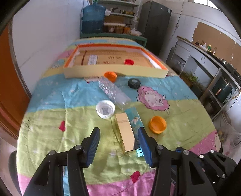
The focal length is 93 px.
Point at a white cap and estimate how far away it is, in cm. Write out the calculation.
Pixel: (105, 108)
Edges: (95, 109), (115, 109)
Size in the image = 115 - 95 = 20 px
True size ≈ 3.1 cm
Distance from the camera = focal length × true size / size in the image = 93 × 3.1 / 20 = 14.4 cm
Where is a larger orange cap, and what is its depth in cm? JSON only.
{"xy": [157, 124], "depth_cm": 15.0}
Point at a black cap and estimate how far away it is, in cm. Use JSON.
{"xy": [134, 83], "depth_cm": 20.4}
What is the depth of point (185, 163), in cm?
4.8
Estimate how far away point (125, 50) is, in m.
0.381
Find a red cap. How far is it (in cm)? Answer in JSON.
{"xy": [129, 61], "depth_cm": 28.1}
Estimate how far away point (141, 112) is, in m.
0.168
